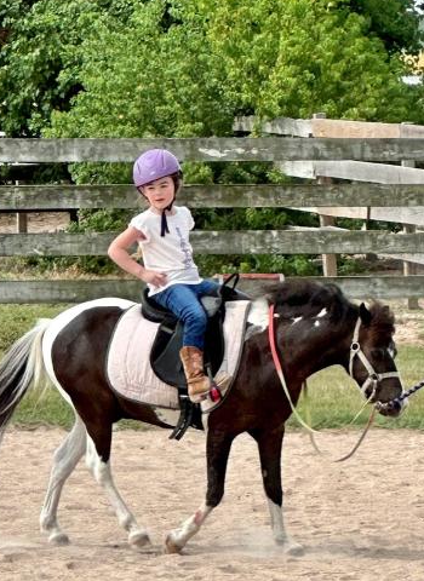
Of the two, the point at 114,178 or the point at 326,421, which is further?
the point at 114,178

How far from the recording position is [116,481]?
954 cm

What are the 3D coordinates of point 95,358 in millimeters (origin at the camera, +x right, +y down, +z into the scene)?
(-563, 330, 8045)

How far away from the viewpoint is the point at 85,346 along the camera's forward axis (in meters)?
8.07

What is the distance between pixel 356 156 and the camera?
542 inches

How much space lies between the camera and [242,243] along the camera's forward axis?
13.4 meters

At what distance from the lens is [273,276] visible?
8.80 metres

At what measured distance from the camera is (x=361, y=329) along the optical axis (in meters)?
7.65

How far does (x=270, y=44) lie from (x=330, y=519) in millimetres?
9414

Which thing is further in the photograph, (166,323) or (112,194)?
(112,194)

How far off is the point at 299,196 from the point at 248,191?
412 millimetres

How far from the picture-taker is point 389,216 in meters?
15.2

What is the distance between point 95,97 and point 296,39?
84.9 inches

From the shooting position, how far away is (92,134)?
16744 mm

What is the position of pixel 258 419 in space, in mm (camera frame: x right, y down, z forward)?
(219, 606, 7843)

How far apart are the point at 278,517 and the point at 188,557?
1.53 ft

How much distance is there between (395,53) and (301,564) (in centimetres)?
1419

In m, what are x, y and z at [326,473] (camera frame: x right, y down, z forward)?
(0.67, 1.07, 9.71)

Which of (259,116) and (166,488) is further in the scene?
(259,116)

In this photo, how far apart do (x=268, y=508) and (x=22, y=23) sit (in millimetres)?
12496

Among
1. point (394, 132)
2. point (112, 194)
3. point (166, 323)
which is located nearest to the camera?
point (166, 323)

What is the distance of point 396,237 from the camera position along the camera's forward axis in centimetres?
1331

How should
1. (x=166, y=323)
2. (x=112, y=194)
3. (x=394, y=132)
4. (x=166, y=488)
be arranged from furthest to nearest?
(x=394, y=132) → (x=112, y=194) → (x=166, y=488) → (x=166, y=323)
